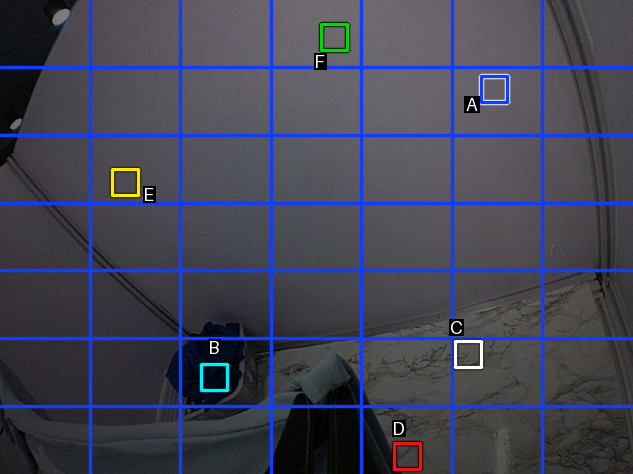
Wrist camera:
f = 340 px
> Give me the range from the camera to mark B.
73.8 centimeters
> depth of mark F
40.5 centimeters
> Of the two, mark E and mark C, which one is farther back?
mark E
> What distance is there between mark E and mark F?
55.3 centimeters
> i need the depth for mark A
39.1 centimeters
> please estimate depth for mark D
50.0 centimeters
